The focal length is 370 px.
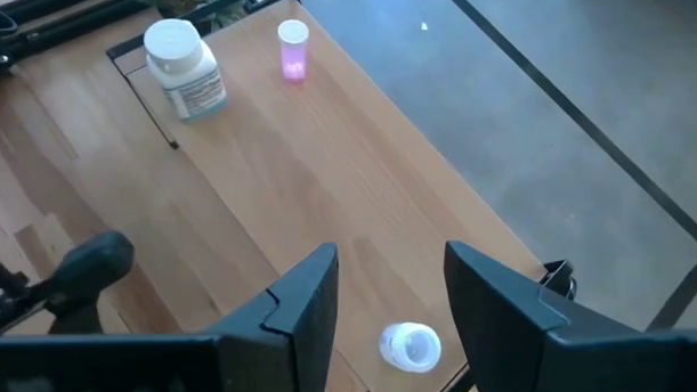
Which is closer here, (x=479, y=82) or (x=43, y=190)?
(x=43, y=190)

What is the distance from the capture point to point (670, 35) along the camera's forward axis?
196.3 cm

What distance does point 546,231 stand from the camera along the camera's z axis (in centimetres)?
147.7

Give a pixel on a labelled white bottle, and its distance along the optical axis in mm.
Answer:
(186, 66), 291 mm

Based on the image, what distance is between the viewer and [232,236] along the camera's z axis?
467 mm

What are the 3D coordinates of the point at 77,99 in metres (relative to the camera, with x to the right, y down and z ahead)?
(-0.362, -0.128, 0.501)

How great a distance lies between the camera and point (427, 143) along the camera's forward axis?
0.377 meters

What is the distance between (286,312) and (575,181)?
1814 mm

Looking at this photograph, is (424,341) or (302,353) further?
(424,341)

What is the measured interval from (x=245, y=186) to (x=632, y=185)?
186.4 centimetres

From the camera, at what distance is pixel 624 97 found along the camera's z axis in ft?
5.822

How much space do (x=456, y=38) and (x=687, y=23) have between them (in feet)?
4.689

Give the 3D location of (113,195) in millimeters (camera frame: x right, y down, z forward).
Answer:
(-290, -1, 465)

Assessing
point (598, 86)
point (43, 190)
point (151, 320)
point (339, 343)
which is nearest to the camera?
point (339, 343)

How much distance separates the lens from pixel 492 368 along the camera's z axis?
0.077 meters

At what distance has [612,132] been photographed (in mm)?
1688

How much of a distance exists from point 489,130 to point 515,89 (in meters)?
0.282

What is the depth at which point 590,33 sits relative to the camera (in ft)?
6.217
